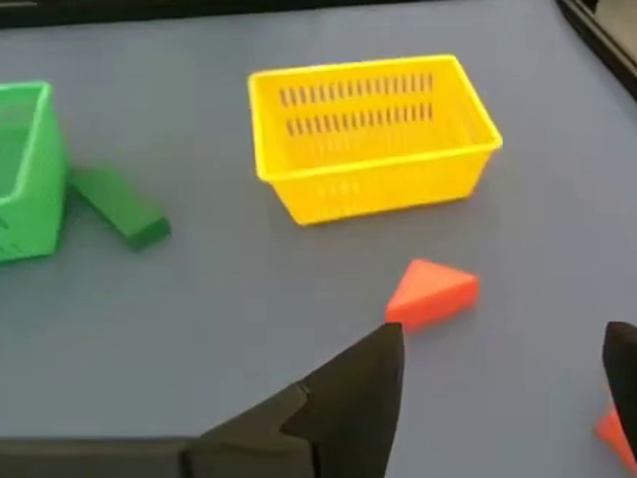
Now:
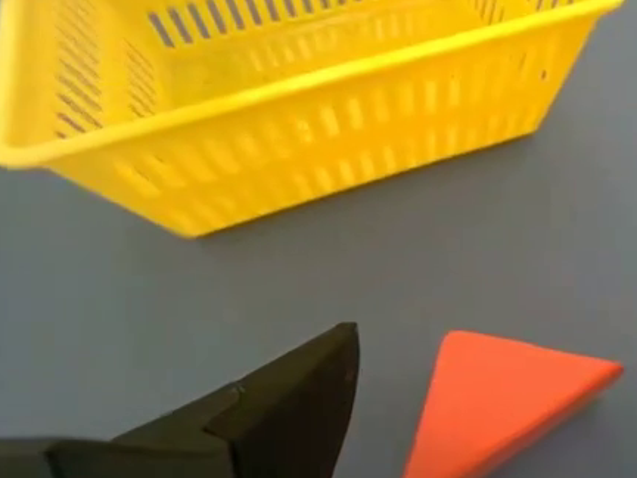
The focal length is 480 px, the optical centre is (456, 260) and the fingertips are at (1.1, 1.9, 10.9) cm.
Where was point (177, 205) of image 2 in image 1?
[303, 209]
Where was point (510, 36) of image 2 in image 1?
[448, 157]
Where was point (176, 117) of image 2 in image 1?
[310, 172]
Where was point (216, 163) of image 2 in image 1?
[318, 195]
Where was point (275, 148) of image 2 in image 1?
[342, 192]
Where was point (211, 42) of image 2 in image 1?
[307, 136]
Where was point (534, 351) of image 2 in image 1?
[445, 269]
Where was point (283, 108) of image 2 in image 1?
[350, 176]
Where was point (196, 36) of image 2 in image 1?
[302, 133]
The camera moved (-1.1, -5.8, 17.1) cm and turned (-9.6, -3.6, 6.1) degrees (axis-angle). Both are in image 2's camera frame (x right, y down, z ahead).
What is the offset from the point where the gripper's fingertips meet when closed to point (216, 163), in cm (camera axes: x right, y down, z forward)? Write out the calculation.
Match in image 1: (318, 195)
Lens distortion: small
Corrected for the turn = (318, 195) rotated by (9.6, 3.6, -6.1) degrees = (335, 126)
Parallax in x = 335 − 216 = 119 px
Pixels from centre = 335 − 456 = -121 px
Depth = (focal length × move right − pixels from centre × move ahead) ÷ parallax = (480 × (-1.1) − (-121) × 17.1) ÷ 119 = (-528 − (-2069.1)) ÷ 119 = 1541.1 ÷ 119 = 13.0 cm
Right of the camera = (x − centre x) × depth ÷ focal length = (216 − 456) × 13.0 ÷ 480 = -6.5 cm
Down from the camera = (y − centre y) × depth ÷ focal length = (163 − 260) × 13.0 ÷ 480 = -2.6 cm
From the fingertips = (right, down, depth) − fingertips = (-6.5, -2.6, 13.0) − (1.1, 1.9, 10.9) = (-7.6, -4.5, 2.1) cm
Between the fingers? no
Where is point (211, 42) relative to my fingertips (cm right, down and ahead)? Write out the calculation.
Match in image 1: (307, 136)
Lens distortion: small
Corrected for the turn = (307, 136) rotated by (9.6, 3.6, -6.1) degrees = (315, 65)
Parallax in x = 315 − 211 = 104 px
Pixels from centre = 315 − 456 = -141 px
Depth = (focal length × move right − pixels from centre × move ahead) ÷ parallax = (480 × (-1.1) − (-141) × 17.1) ÷ 104 = (-528 − (-2411.1)) ÷ 104 = 1883.1 ÷ 104 = 18.1 cm
Right of the camera = (x − centre x) × depth ÷ focal length = (211 − 456) × 18.1 ÷ 480 = -9.2 cm
Down from the camera = (y − centre y) × depth ÷ focal length = (42 − 260) × 18.1 ÷ 480 = -8.2 cm
From the fingertips = (right, down, depth) − fingertips = (-9.2, -8.2, 18.1) − (1.1, 1.9, 10.9) = (-10.3, -10.1, 7.2) cm
Between the fingers? no
